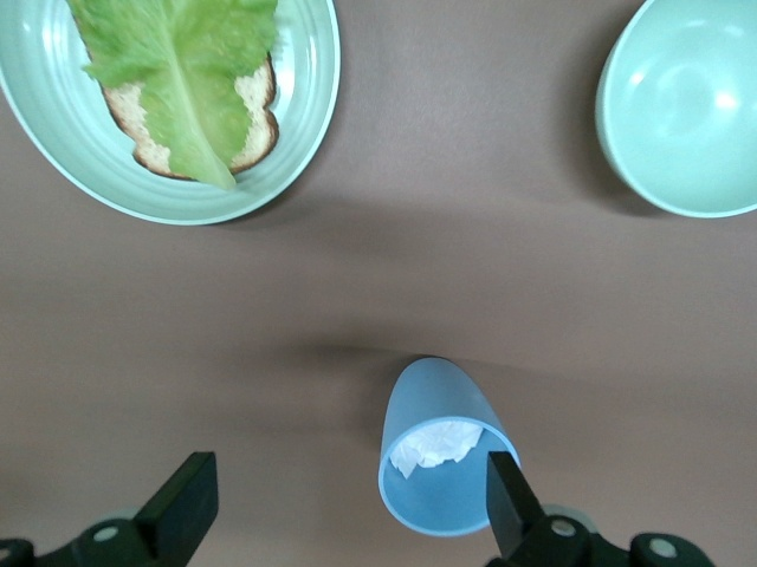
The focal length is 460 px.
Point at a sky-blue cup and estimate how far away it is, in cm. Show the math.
Pixel: (440, 502)
Edge pixels: (407, 525), (475, 385)
Size in the image = √((475 − 407)² + (525 − 385)²) = 156 px
Actual size ≈ 9.3 cm
Distance = focal length × actual size / size in the image = 460 × 9.3 / 156 = 27.4 cm
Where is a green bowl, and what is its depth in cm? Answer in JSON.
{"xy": [677, 97], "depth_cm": 28.7}
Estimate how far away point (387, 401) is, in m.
0.356
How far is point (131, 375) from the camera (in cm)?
34.8
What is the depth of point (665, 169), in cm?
29.4
